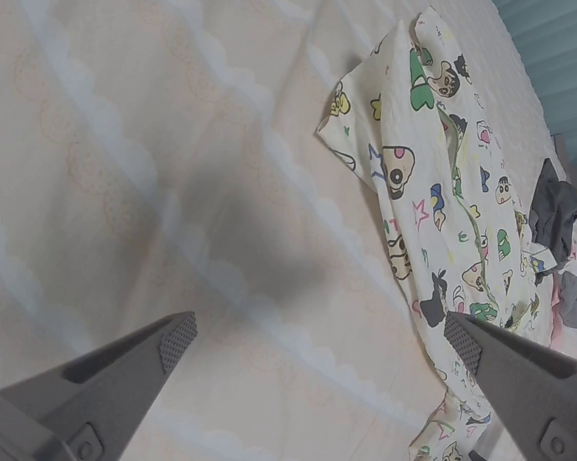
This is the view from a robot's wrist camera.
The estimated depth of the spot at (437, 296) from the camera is 0.205 metres.
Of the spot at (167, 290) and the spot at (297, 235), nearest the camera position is the spot at (167, 290).
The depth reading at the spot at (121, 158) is 0.115 metres.
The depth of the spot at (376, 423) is 0.197 metres.
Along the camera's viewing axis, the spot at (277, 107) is 0.156 metres out.
